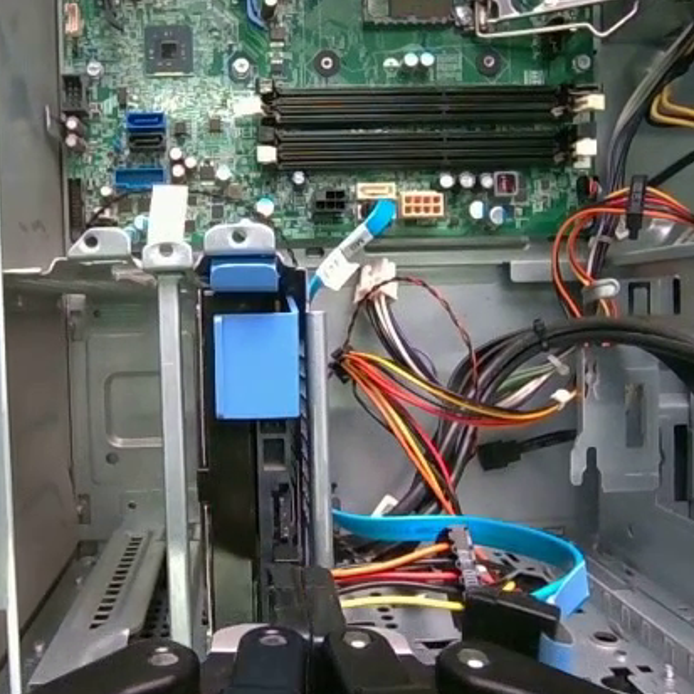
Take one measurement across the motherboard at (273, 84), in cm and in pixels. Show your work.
Real span ≈ 24.1 cm
Edge pixels: (63, 84), (590, 84)
Apparent span = 590 − 63 = 527 px
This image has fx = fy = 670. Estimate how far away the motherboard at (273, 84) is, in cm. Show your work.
Depth = focal length × real span / apparent span = 670 × 24.1 / 527 = 30.6 cm
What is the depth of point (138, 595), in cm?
23.5
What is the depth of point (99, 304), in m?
0.316
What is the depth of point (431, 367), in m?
0.288
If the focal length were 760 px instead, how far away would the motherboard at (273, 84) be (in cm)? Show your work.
Depth = focal length × real span / apparent span = 760 × 24.1 / 527 = 34.8 cm
